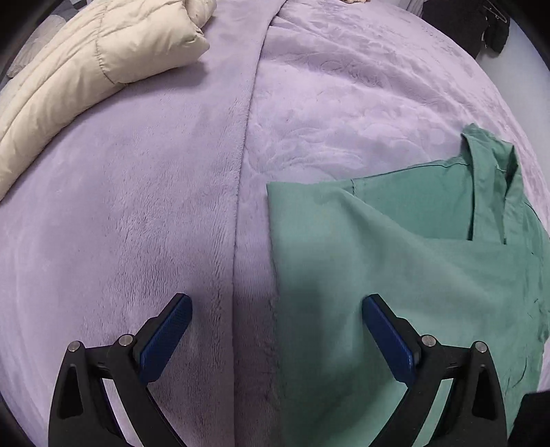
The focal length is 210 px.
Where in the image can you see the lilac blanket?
(137, 206)

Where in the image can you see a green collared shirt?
(395, 258)

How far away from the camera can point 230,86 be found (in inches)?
7.78

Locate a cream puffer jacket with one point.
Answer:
(86,68)

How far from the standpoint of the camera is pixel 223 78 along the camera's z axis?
19.5 centimetres

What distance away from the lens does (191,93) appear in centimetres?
18.7
